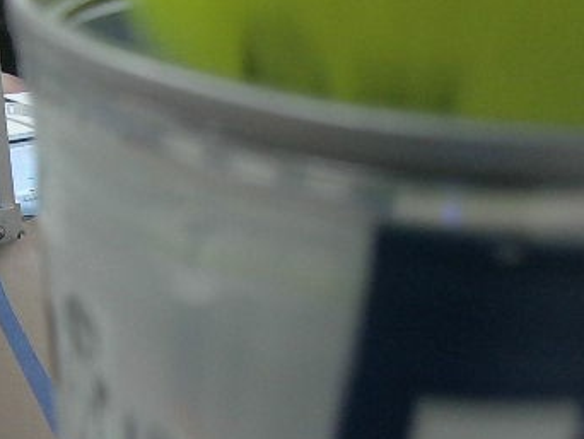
what depth is the point at 260,397 at
Answer in a sentence.
Answer: The distance from the camera to the point at 260,397 is 13.7 cm.
How far is it from the point at 209,258 over to the point at 164,93? Answer in a sentence.
Answer: The 3D distance between the point at 209,258 and the point at 164,93 comes to 3.1 cm.
What's the distance from my viewpoint to the point at 193,427? Answer in a sentence.
Answer: From the look of it, the point at 193,427 is 14.2 cm from the camera.
Camera distance of the point at 359,421? Answer in a sentence.
Answer: The z-distance from the camera to the point at 359,421 is 13.7 cm.
How much distance separates the camera from the point at 164,93? Answer in a sentence.
Answer: The range from the camera to the point at 164,93 is 14.2 cm.
How far into the scene is the point at 147,403, counting from the camera? Answer in a sentence.
Answer: Looking through the camera, the point at 147,403 is about 14.7 cm away.
